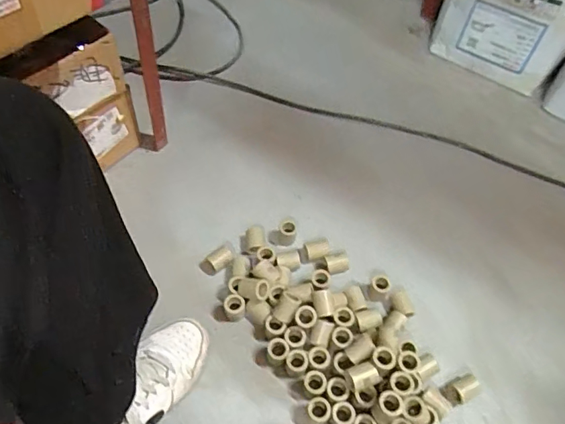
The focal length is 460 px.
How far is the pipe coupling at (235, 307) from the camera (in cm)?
64.0
